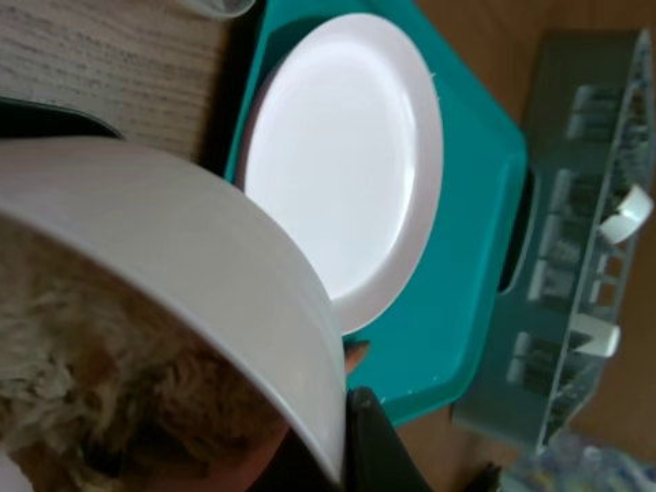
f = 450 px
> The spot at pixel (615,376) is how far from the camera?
38.1 inches
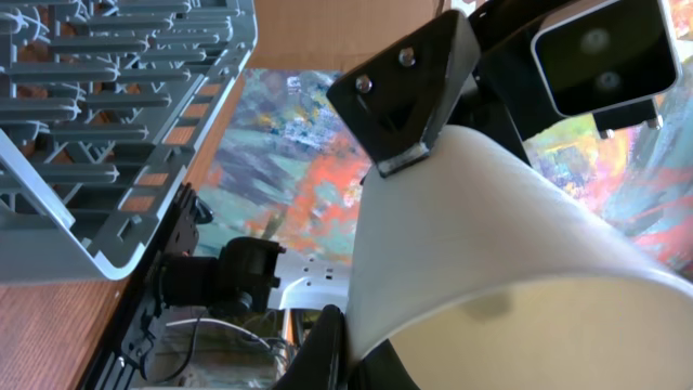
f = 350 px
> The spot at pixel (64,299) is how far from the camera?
12.4 inches
